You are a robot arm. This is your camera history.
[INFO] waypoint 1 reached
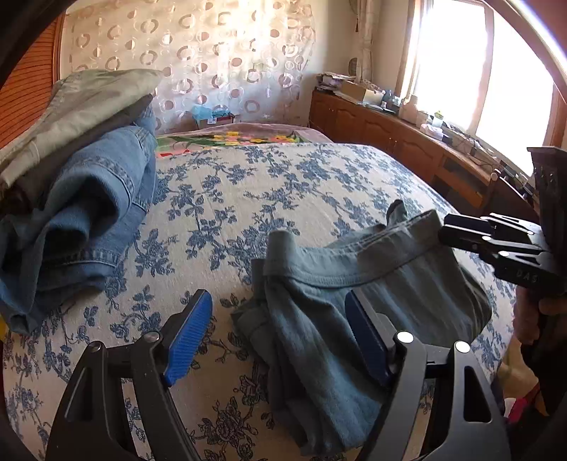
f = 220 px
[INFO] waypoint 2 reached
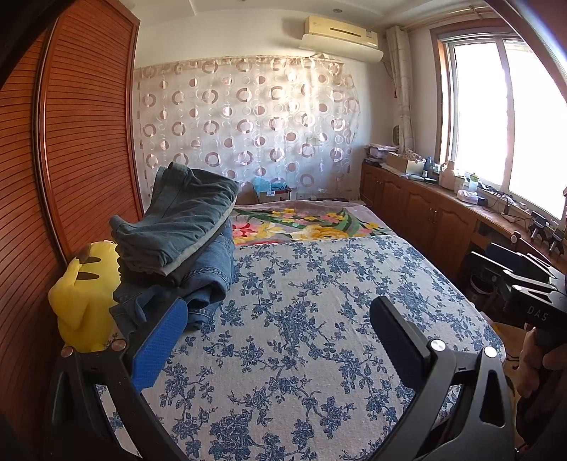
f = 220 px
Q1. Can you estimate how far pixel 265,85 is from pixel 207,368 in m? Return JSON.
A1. {"answer_m": 2.227}

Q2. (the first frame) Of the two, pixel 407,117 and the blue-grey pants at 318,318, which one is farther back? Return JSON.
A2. {"answer": "pixel 407,117"}

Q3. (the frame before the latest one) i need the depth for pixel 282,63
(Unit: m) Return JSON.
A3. {"answer_m": 1.563}

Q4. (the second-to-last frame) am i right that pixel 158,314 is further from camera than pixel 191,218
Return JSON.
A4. {"answer": false}

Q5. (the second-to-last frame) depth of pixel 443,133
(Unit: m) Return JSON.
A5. {"answer_m": 1.100}

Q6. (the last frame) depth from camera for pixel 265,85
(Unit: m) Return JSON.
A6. {"answer_m": 1.746}

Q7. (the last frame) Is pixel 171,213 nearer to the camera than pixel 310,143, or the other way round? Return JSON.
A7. {"answer": "pixel 171,213"}

